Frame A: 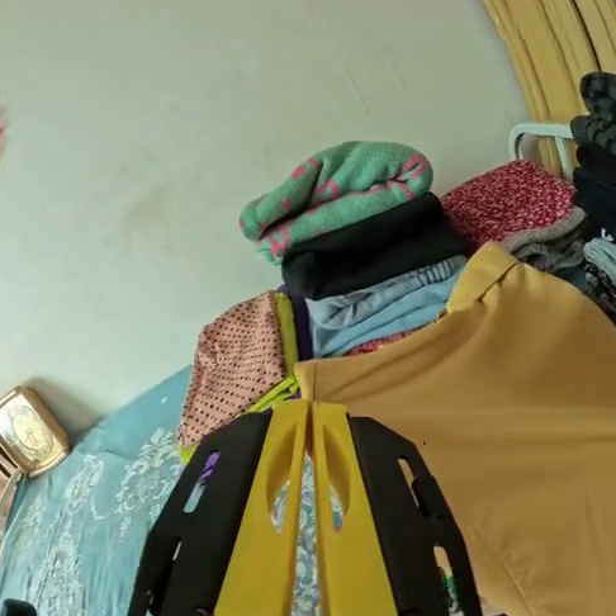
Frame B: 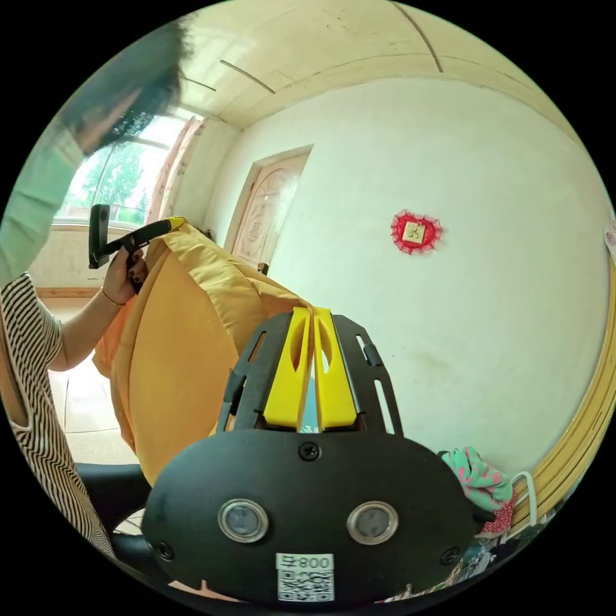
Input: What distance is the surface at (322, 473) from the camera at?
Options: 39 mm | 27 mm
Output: 39 mm
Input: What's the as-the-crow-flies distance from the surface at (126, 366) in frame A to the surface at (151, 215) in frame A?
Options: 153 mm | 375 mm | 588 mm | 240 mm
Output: 588 mm
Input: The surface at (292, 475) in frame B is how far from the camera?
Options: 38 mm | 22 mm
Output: 38 mm
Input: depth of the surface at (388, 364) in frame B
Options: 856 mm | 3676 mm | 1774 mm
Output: 856 mm
